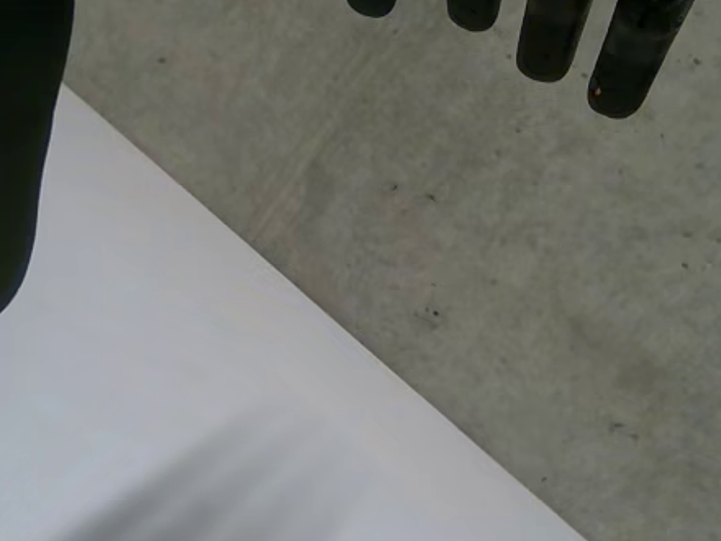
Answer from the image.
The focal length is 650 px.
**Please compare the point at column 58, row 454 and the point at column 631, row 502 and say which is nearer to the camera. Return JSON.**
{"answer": "point at column 58, row 454"}

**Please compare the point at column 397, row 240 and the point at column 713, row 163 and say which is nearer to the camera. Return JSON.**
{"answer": "point at column 713, row 163"}

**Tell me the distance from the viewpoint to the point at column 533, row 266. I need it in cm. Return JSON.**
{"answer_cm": 62.2}

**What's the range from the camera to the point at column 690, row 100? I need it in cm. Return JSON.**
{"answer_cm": 56.0}

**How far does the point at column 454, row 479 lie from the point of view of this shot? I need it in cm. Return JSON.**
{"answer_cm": 58.7}

